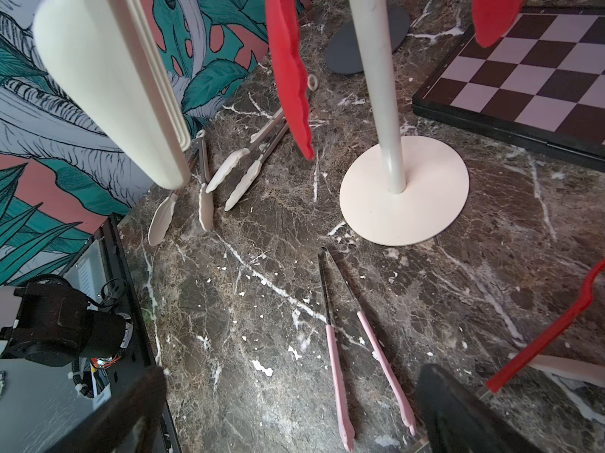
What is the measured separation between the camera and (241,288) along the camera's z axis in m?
0.350

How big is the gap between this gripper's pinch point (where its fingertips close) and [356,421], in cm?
19.5

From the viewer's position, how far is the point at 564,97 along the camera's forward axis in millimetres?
255

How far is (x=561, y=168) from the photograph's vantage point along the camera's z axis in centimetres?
25.9

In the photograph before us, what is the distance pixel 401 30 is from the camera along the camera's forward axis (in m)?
0.418

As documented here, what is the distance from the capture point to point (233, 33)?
1.830 feet

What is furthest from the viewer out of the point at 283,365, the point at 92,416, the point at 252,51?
the point at 252,51

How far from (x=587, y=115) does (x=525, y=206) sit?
84 millimetres

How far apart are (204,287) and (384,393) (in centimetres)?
27.3

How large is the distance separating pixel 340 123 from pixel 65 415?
0.627 m

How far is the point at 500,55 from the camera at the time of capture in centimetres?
30.1

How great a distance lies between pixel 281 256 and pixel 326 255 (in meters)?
0.064

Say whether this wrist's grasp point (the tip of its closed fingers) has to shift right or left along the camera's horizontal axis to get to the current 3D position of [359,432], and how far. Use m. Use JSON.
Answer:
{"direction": "right", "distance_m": 0.057}

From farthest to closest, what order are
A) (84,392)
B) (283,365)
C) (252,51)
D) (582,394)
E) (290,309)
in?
1. (252,51)
2. (84,392)
3. (290,309)
4. (283,365)
5. (582,394)

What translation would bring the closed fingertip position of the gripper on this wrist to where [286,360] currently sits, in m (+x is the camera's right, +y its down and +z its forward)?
(-0.013, 0.090, 0.192)

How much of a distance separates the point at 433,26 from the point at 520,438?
0.490m

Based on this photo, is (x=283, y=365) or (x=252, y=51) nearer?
(x=283, y=365)

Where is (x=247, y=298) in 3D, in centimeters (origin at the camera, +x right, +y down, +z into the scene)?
(-7.6, 9.2, 34.0)

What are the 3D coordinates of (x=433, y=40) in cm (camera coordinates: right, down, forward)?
(18.9, -25.2, 38.9)

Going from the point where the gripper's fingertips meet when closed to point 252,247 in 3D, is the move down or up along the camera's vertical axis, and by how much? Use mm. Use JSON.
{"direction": "up", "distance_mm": 24}

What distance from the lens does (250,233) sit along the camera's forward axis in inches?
15.11

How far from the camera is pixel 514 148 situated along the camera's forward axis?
28.3 cm

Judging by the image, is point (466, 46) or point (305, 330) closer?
point (305, 330)

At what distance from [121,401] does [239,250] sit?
31.3 cm

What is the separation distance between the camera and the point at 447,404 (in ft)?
0.255

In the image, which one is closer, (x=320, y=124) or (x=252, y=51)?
(x=320, y=124)

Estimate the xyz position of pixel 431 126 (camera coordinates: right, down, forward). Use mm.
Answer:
(161, -117, 334)
